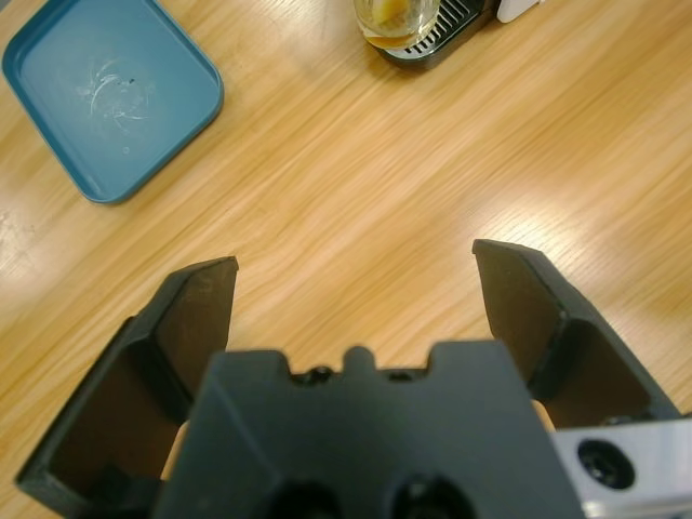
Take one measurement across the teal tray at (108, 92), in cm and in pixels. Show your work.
True size: about 17.2 cm
Edge pixels: (44, 139), (174, 21)
Size in pixels = sqrt((174 - 44)^2 + (139 - 21)^2) = 176 px
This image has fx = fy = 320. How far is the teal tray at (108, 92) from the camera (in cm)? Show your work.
Distance from the camera = focal length * true size / size in pixels = 320 * 17.2 / 176 = 31.3 cm
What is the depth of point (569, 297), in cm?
7.7
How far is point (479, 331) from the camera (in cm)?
25.8
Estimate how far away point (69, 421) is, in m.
0.056
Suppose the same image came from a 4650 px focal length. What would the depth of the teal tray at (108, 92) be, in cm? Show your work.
Distance from the camera = focal length * true size / size in pixels = 4650 * 17.2 / 176 = 454.4 cm
